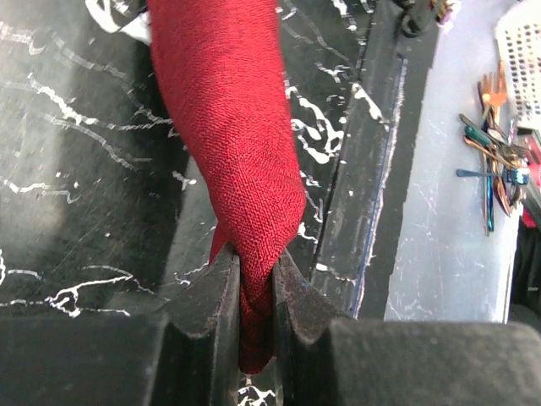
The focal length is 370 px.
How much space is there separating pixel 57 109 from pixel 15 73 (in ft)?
0.071

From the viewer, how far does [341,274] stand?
12.90 inches

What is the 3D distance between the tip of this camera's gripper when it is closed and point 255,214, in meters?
0.030

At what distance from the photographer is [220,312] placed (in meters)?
0.078

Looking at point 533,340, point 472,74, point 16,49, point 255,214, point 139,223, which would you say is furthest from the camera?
point 472,74

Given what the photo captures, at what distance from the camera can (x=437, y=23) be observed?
0.470 meters

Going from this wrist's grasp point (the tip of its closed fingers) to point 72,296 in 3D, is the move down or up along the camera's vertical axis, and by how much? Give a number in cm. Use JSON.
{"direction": "down", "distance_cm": 2.7}

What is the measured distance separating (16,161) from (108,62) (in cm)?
6.9

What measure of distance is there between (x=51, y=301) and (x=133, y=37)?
143 millimetres

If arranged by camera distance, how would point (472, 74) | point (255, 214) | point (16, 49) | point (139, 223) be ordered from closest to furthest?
point (255, 214) < point (16, 49) < point (139, 223) < point (472, 74)

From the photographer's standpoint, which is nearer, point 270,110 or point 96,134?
point 270,110

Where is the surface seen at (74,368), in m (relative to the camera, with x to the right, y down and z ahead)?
(-0.017, 0.014, 0.030)

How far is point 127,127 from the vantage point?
0.195m

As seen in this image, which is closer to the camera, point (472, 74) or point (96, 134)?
point (96, 134)

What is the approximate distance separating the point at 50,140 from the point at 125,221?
0.053m

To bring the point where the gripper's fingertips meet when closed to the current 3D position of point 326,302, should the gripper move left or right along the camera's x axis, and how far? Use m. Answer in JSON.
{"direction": "right", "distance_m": 0.019}

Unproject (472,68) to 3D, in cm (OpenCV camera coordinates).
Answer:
(30.4, -20.2, 55.5)

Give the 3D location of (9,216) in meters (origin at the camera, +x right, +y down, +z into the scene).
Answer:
(-0.116, 0.006, 0.159)

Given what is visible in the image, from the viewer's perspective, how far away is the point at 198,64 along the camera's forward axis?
14.3 centimetres

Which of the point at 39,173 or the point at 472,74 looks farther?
the point at 472,74

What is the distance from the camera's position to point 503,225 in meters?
0.662

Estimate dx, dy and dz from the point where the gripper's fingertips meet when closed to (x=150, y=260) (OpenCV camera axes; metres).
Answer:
(-0.062, 0.013, 0.055)

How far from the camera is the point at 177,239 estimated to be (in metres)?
0.215

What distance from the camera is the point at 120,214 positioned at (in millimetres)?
193

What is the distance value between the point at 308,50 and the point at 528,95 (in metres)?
0.548

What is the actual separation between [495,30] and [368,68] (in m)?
0.429

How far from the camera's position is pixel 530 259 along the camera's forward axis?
91.7 centimetres
